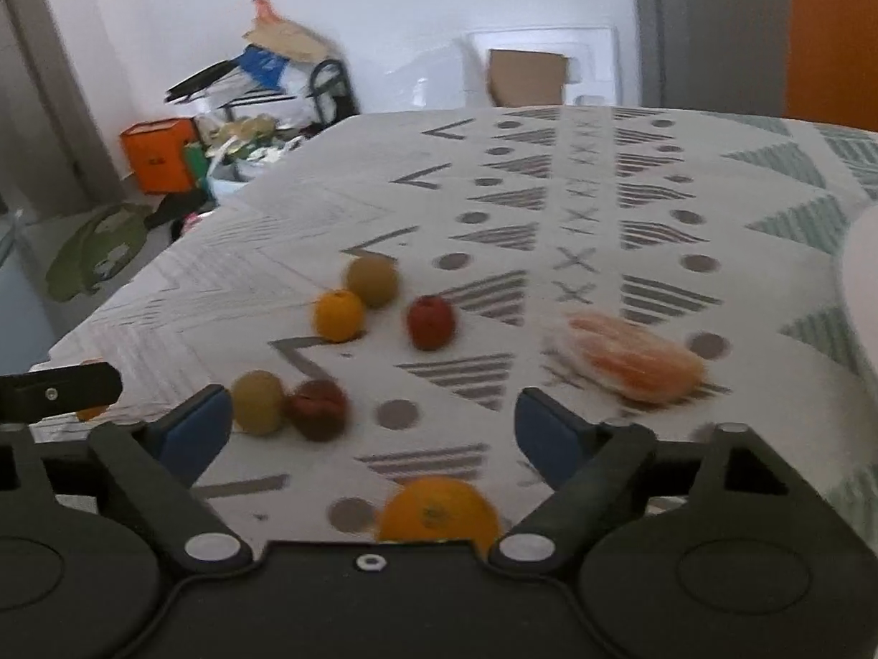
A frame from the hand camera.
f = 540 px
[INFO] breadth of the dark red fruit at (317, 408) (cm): 2.6
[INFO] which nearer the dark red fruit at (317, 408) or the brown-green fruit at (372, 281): dark red fruit
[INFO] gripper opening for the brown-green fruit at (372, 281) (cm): 2.9
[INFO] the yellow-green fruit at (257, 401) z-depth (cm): 21.2
